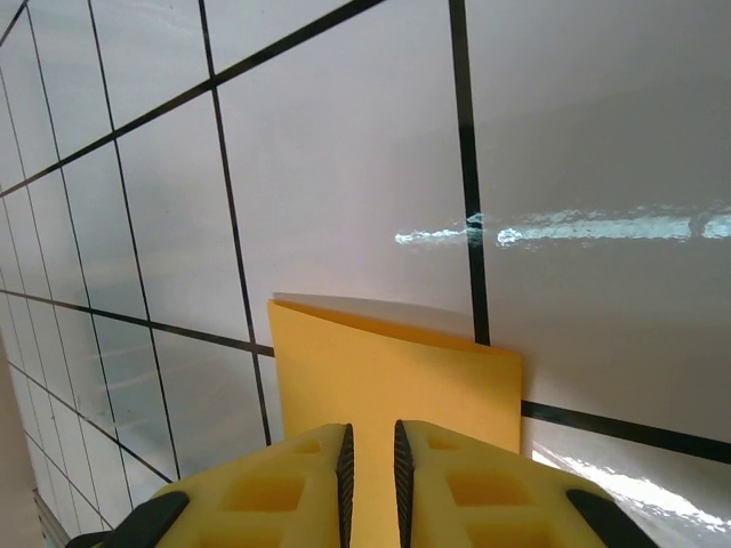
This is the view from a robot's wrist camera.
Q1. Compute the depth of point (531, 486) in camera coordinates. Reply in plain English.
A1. Point (531, 486) has a depth from the camera of 0.064 m.

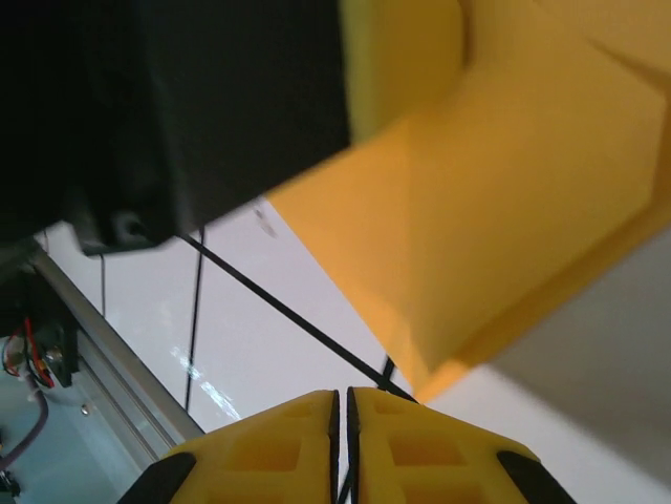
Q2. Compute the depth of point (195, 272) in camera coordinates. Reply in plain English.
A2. Point (195, 272) has a depth from the camera of 0.189 m.

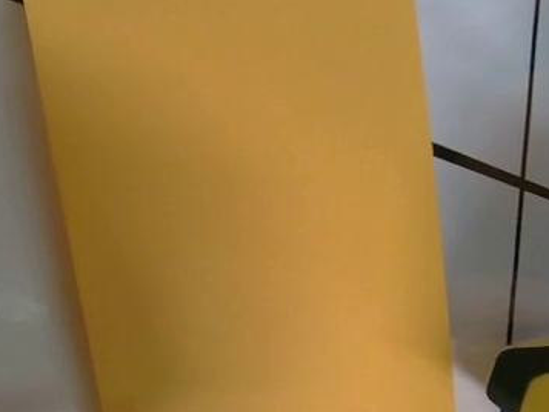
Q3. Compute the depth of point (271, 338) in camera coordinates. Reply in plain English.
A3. Point (271, 338) has a depth from the camera of 0.126 m.

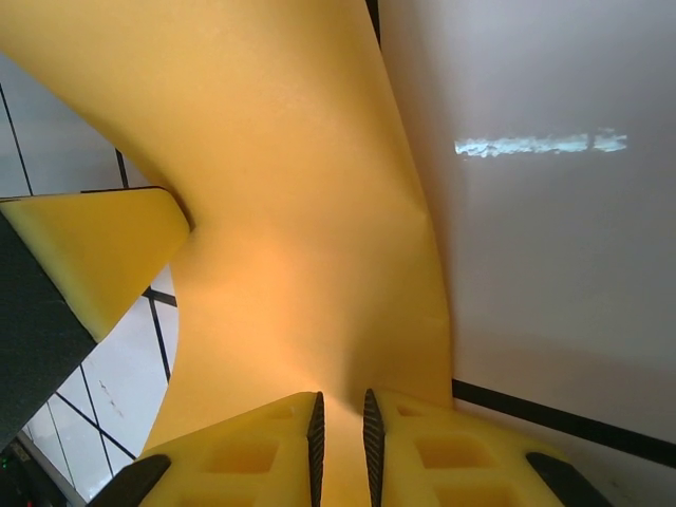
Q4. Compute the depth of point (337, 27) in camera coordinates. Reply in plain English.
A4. Point (337, 27) has a depth from the camera of 0.069 m.

